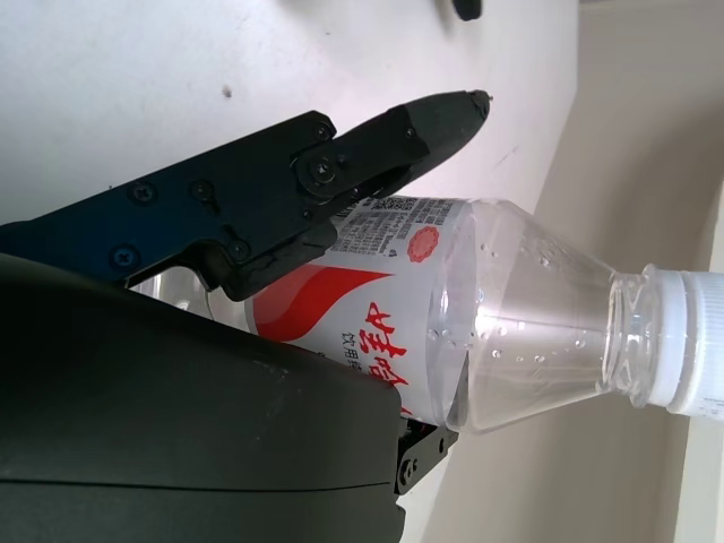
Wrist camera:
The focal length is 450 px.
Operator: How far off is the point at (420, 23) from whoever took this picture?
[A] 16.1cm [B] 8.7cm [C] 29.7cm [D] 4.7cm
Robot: [C]
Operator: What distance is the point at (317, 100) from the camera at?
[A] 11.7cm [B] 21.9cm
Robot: [B]
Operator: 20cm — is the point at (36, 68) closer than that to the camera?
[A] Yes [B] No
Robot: [A]
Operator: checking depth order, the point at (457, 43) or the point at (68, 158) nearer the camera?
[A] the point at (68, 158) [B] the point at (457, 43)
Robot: [A]
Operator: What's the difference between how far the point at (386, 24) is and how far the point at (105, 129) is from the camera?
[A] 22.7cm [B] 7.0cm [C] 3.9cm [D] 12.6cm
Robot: [D]
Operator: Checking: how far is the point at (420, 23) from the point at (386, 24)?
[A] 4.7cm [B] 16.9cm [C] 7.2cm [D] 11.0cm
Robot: [A]
